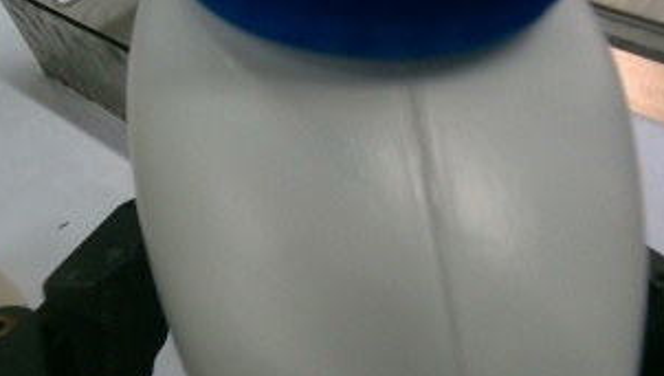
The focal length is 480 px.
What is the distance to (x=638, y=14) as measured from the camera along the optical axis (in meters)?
1.51

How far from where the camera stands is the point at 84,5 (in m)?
0.28

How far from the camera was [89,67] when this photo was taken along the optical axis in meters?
0.27

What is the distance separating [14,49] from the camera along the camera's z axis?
1.130 feet

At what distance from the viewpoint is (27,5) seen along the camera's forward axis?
260mm

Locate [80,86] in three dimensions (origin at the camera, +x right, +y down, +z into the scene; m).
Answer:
(-0.167, -0.067, 0.305)

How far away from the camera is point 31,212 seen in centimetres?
26.2

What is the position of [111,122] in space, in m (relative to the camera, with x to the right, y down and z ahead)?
(-0.146, -0.043, 0.305)

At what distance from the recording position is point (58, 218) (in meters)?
0.26

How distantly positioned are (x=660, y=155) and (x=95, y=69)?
348 mm

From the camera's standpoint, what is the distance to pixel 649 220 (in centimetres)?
28.0

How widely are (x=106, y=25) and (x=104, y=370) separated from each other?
0.29m

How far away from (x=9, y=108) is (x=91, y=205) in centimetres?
11.1

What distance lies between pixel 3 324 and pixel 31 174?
256 mm

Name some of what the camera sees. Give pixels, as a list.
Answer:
- white bottle [388,258]
